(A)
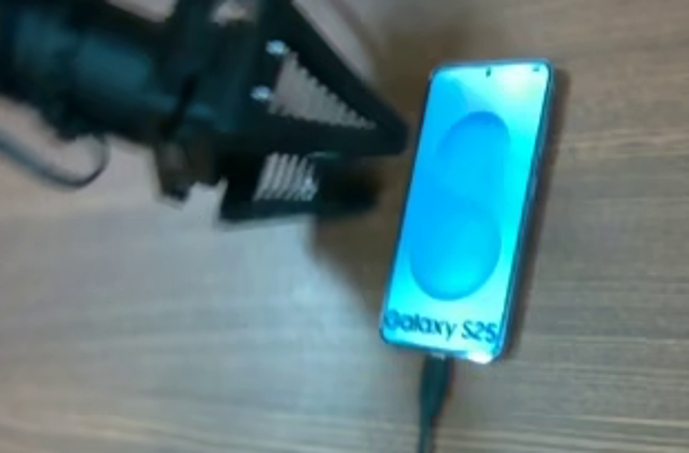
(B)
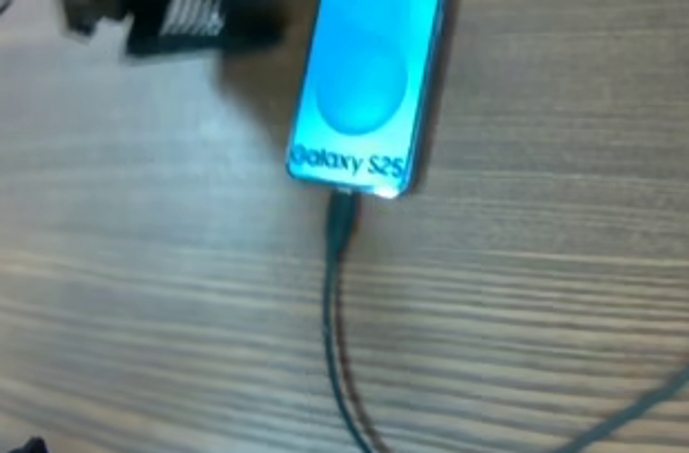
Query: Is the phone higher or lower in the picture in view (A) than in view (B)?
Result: lower
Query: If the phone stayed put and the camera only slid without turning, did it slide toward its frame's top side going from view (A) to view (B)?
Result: no
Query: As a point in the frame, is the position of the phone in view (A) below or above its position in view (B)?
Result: below
